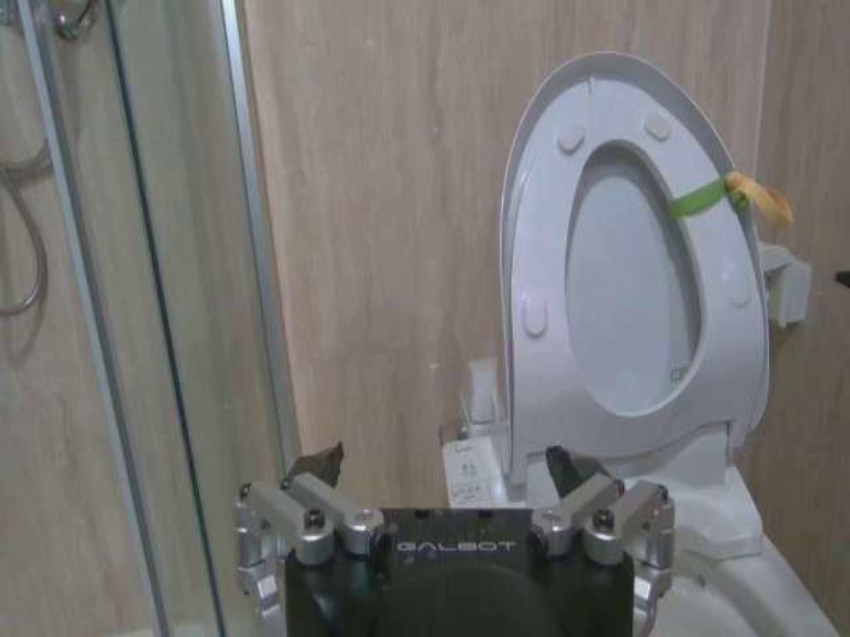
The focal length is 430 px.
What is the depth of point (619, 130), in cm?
63.4
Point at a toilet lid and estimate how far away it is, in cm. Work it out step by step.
Location: (635, 324)
Edges: (502, 267), (759, 267)
Span in pixels = 759 − 502 = 257 px
Actual span ≈ 37.2 cm
Depth = focal length × actual span ÷ span in pixels = 430 × 37.2 ÷ 257 = 62.2 cm
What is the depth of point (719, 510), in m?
0.664
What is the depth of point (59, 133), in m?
0.503
